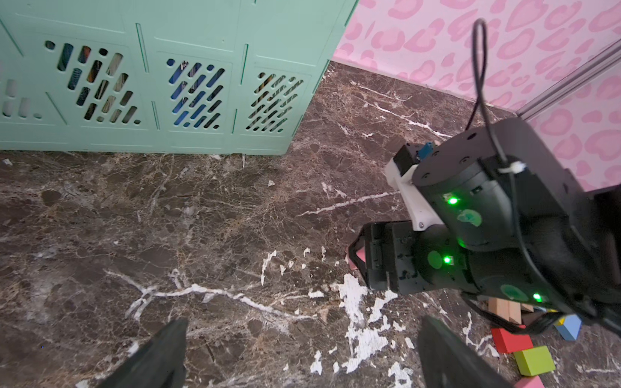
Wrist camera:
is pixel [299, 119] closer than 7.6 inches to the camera No
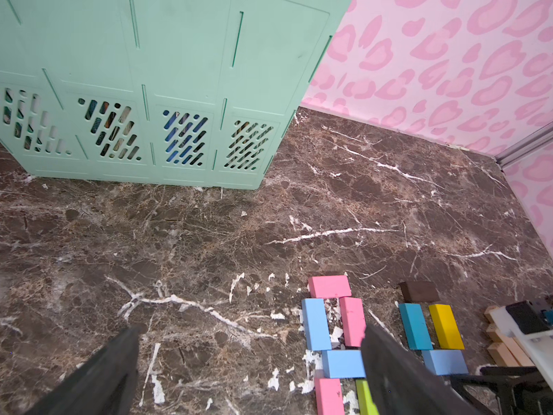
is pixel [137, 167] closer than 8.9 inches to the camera No
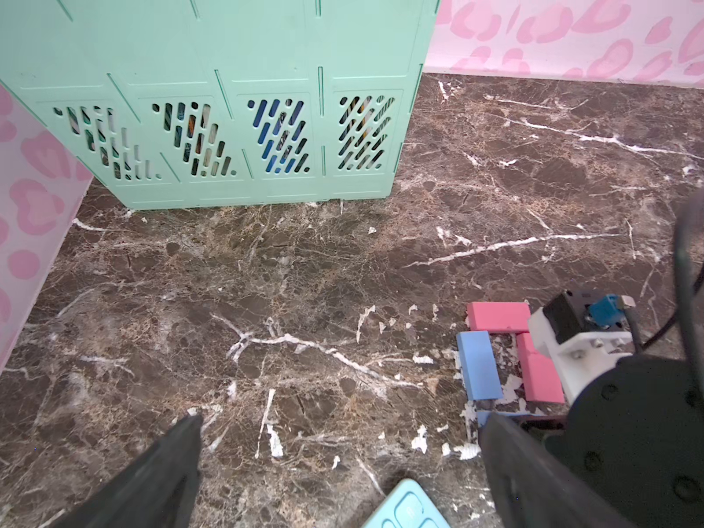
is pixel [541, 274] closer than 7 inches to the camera No
